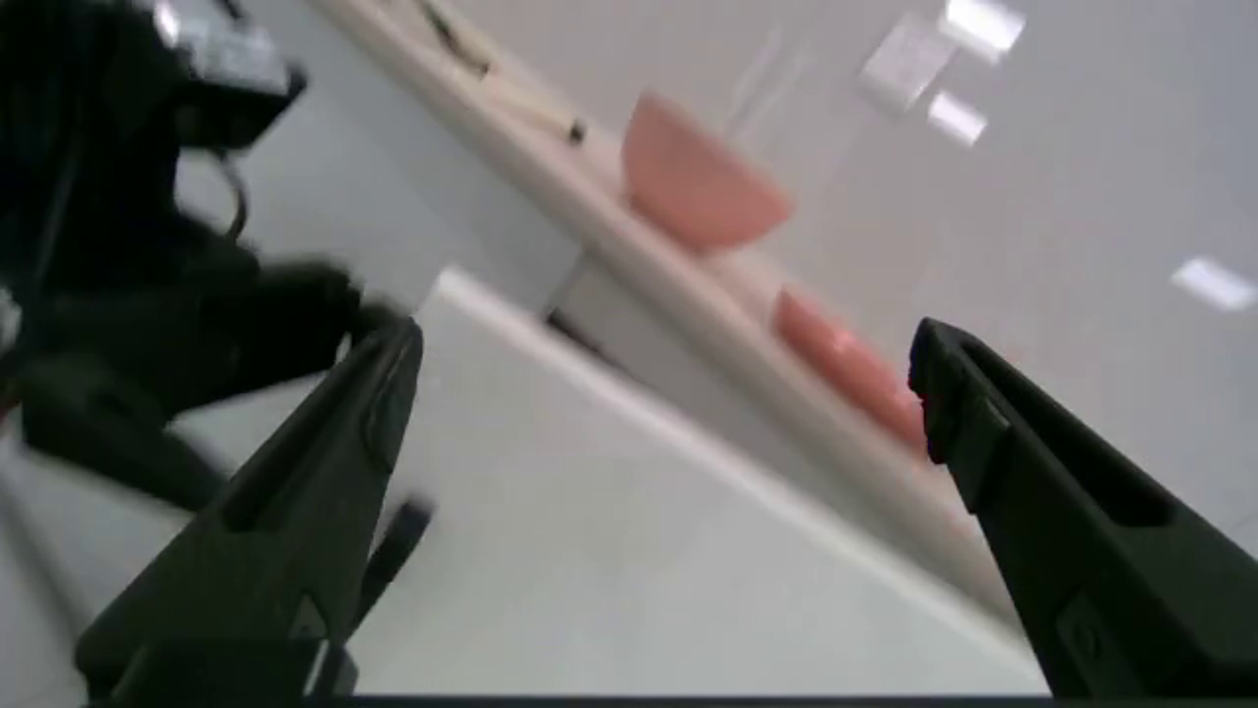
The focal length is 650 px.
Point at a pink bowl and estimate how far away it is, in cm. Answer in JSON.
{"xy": [700, 193], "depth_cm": 45.5}
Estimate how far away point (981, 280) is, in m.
0.841
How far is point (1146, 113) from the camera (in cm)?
76.5
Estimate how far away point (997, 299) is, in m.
0.836
